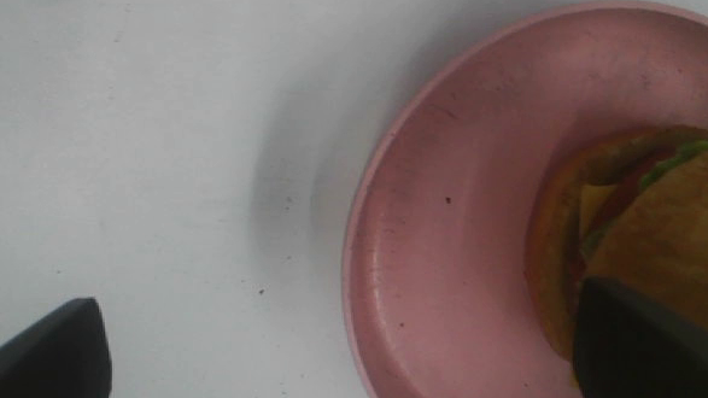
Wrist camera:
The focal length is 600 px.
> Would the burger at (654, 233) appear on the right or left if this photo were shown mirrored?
left
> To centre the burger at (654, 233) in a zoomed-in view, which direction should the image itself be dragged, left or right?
left
